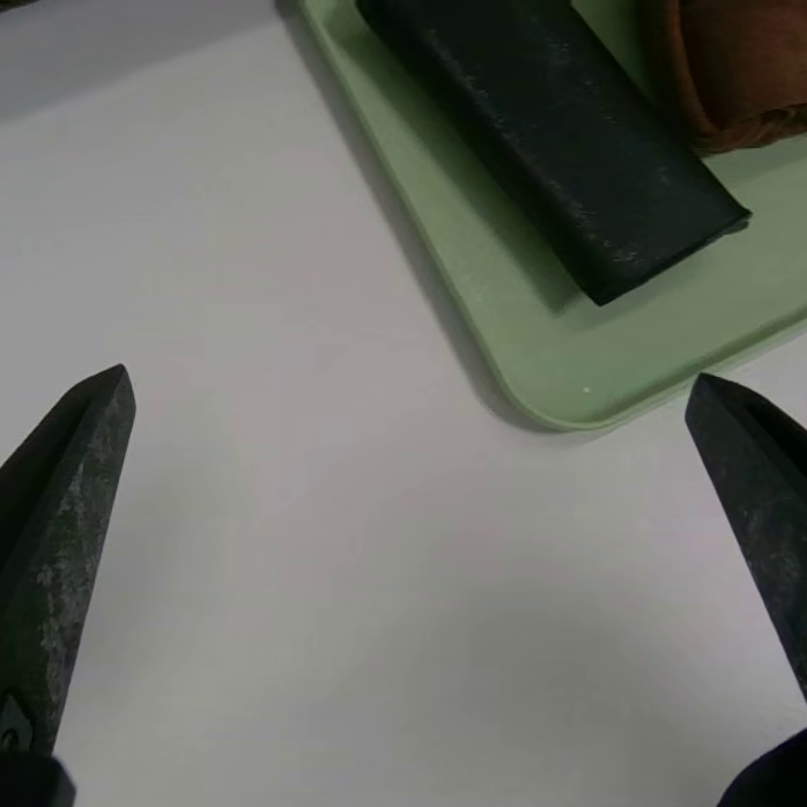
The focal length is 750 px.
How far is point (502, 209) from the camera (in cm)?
32.2
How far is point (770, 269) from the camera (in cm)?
32.8
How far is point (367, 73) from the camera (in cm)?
33.0
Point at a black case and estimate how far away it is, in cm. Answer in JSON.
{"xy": [627, 204], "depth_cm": 28.9}
